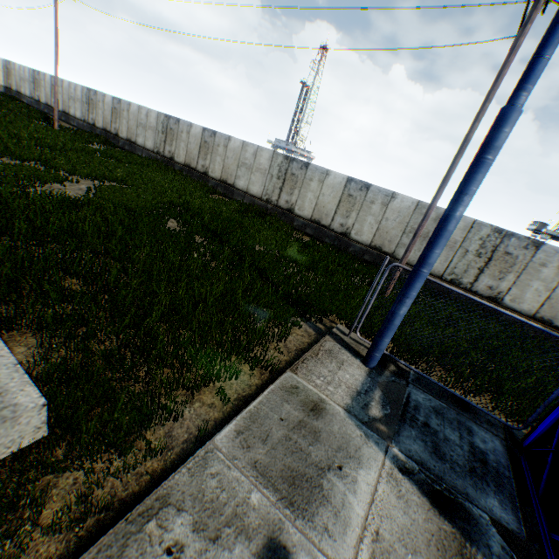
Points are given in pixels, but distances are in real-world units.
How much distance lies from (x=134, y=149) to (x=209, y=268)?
21507 mm

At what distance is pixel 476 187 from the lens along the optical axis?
455cm

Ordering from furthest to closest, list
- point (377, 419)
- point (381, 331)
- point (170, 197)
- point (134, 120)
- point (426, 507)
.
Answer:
1. point (134, 120)
2. point (170, 197)
3. point (381, 331)
4. point (377, 419)
5. point (426, 507)

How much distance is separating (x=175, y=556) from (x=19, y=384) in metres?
2.30

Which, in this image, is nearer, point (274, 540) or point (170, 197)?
point (274, 540)

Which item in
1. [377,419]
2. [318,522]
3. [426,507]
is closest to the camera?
[318,522]

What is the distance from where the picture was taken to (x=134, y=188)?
1301 centimetres

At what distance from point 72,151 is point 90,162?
2452 mm

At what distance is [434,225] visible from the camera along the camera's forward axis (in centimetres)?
1290

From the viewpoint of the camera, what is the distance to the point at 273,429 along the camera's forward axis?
3.98 metres

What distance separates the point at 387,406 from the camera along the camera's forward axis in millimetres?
5145

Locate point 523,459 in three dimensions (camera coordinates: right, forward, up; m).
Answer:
(4.31, 4.94, -3.19)

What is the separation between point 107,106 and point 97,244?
949 inches

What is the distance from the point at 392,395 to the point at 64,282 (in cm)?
692

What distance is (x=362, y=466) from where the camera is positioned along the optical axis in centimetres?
388

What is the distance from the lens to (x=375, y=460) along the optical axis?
13.2 feet

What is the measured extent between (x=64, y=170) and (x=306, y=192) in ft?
38.1

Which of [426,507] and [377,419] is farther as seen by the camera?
[377,419]

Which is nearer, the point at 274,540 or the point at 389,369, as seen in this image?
the point at 274,540

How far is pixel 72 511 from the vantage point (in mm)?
2697

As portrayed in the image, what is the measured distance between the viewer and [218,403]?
4.29m

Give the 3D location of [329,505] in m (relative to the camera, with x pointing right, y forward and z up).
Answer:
(0.59, 3.30, -2.67)

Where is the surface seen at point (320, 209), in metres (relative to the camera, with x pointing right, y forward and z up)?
(2.28, 15.66, 3.94)
